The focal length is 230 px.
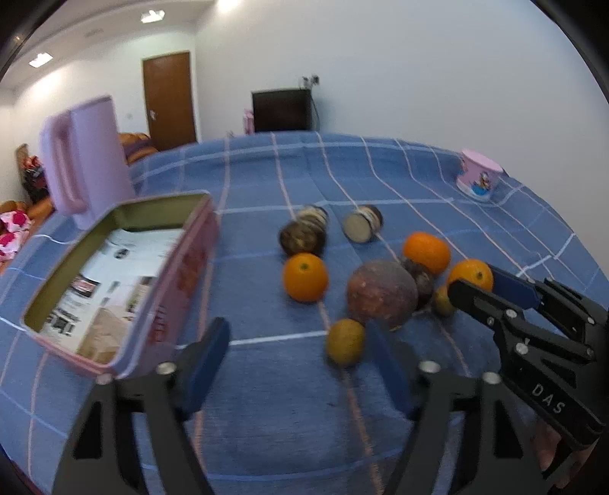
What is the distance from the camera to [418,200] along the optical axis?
1.066ft

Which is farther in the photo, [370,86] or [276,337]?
[370,86]

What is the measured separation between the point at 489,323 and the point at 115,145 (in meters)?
0.503

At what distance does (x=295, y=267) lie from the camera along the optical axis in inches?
6.09

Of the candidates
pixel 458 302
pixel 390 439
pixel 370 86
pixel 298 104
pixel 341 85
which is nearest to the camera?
pixel 390 439

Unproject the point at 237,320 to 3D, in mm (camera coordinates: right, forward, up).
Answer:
(-44, 161, -44)

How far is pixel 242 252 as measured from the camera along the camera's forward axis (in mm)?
222

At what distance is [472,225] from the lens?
26.8cm

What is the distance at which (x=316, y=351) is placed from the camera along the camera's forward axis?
0.467 ft

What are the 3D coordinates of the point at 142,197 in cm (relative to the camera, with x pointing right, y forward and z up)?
(-28.9, 35.0, 11.7)

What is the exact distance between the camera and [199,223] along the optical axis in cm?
19.5

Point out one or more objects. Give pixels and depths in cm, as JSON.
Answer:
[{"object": "pink tin", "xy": [114, 282], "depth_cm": 18.3}, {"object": "small yellow-green fruit", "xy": [345, 342], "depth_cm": 12.6}]

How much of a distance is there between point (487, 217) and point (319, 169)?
1.042 feet

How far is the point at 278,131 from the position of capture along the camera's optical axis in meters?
1.715

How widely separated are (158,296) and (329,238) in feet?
0.562

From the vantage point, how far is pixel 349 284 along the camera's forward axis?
14.7cm

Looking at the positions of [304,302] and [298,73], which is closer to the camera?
[304,302]

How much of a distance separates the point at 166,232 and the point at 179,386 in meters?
0.235
